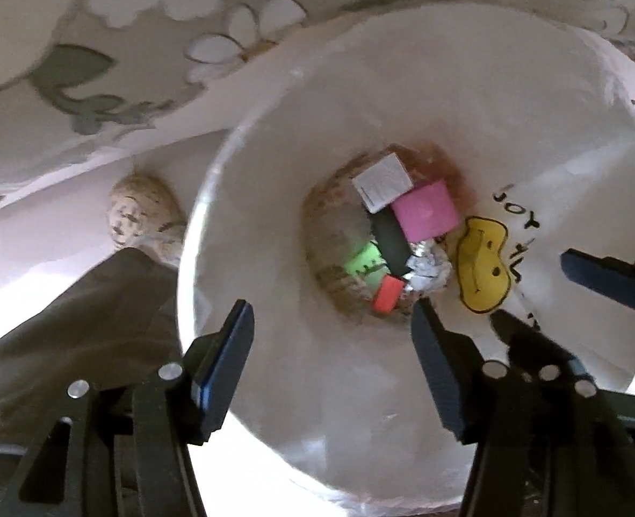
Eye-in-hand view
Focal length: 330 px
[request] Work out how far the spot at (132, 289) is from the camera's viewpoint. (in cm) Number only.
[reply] 26.5
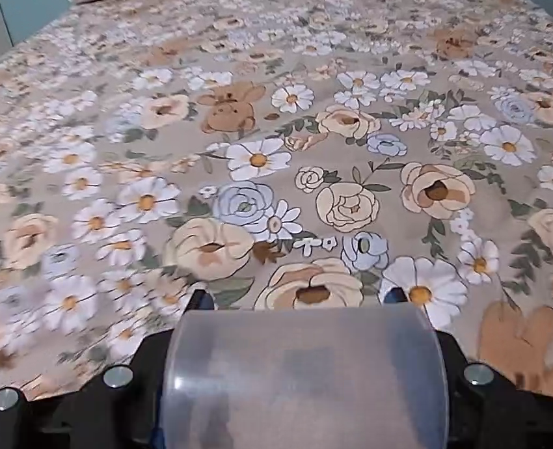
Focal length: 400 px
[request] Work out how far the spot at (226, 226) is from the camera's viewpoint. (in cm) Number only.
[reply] 39.6
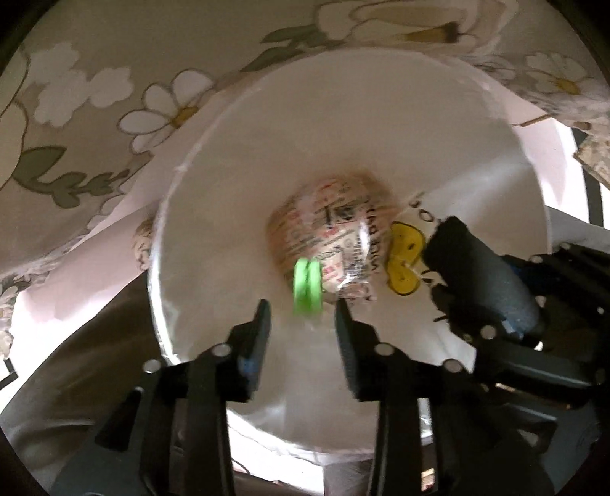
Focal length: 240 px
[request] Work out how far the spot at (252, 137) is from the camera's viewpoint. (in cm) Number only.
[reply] 10.9
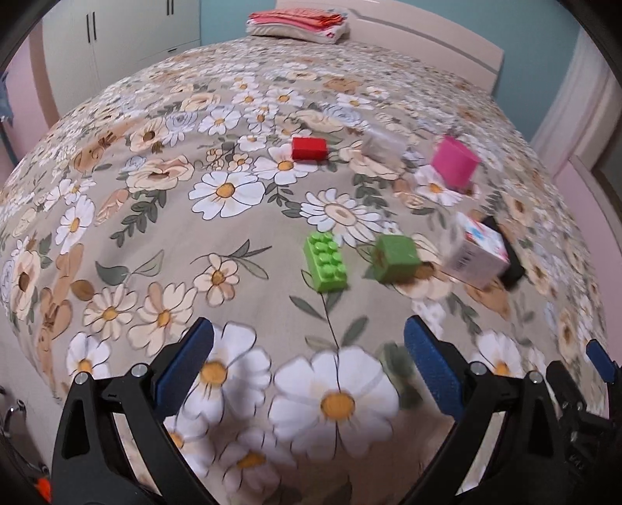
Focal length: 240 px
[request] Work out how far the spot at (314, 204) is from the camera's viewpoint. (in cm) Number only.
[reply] 22.5
